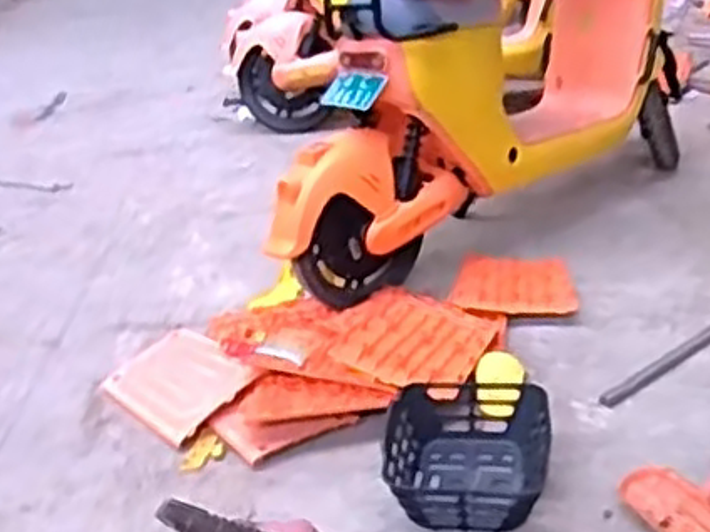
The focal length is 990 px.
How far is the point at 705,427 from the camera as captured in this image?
208.5cm

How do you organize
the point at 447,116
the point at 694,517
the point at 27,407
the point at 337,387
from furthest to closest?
the point at 447,116 → the point at 27,407 → the point at 337,387 → the point at 694,517

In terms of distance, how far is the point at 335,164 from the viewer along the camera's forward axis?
2.46m

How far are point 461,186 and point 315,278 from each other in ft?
1.56

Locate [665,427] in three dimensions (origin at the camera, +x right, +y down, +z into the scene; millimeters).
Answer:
(649, 339, 2101)

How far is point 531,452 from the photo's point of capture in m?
1.90

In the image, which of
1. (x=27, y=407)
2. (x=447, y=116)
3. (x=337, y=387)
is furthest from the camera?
(x=447, y=116)

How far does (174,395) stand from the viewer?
2.25 meters

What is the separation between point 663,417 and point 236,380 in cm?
93.6

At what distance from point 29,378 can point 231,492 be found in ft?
2.71

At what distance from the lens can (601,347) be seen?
242.9 cm

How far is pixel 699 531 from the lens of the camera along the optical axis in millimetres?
1730

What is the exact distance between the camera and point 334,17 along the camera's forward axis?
101.18 inches

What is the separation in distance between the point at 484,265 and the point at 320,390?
0.74 meters

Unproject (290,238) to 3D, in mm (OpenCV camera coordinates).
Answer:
(-161, -68, 2464)

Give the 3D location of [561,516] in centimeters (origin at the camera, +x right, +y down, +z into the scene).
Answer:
(38.3, 46.5, 184.0)

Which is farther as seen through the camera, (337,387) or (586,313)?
(586,313)

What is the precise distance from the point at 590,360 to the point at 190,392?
0.94 m

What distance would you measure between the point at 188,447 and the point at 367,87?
39.60 inches

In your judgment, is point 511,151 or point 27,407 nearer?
point 27,407

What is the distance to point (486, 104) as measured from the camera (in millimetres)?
2740

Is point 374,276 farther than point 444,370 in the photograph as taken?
Yes

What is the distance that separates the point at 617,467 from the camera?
193.2 centimetres
